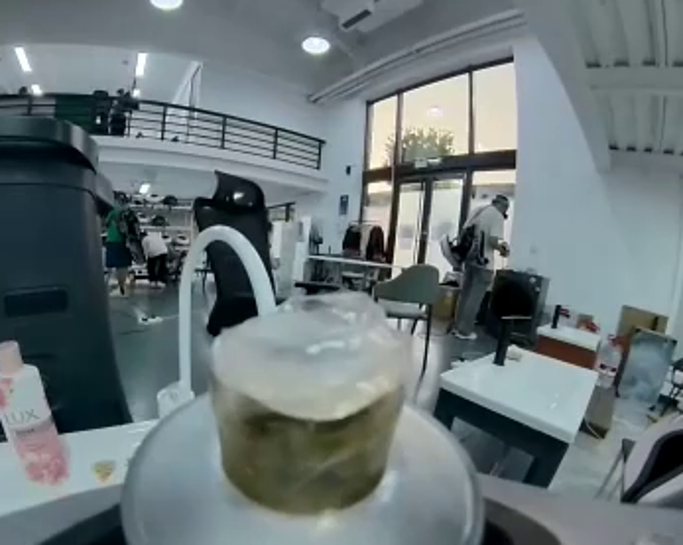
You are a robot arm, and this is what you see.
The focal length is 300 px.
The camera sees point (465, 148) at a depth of 5.15 meters.
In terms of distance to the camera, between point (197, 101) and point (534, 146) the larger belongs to point (197, 101).
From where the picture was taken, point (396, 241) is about 6.30 meters away.
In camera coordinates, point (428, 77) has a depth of 5.49 meters.
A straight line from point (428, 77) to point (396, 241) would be 3.28 meters long.
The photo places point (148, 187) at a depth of 4.91 meters.
